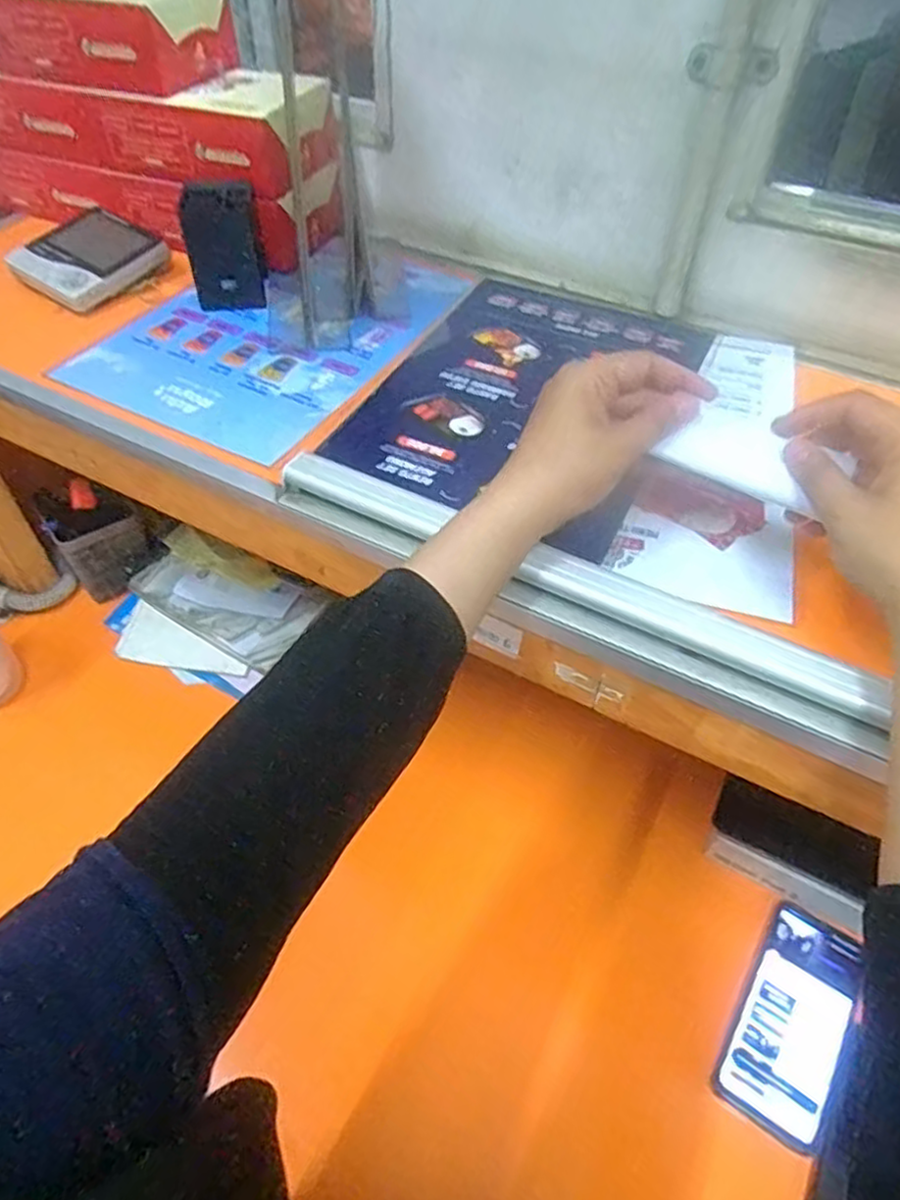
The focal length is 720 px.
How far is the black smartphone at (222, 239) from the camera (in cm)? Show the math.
Opposite edges: (210, 182), (234, 311)
Actual size parallel to the image plane ≈ 10.9 cm
Size in the image = √((234 − 210)² + (311 − 182)²) = 131 px
Depth = focal length × actual size ÷ size in the image = 720 × 10.9 ÷ 131 = 59.9 cm
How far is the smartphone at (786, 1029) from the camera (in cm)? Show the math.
Opposite edges: (832, 927), (760, 1127)
Actual size parallel to the image plane ≈ 16.9 cm
Size in the image = √((832 − 760)² + (1127 − 927)²) = 213 px
Depth = focal length × actual size ÷ size in the image = 720 × 16.9 ÷ 213 = 57.1 cm
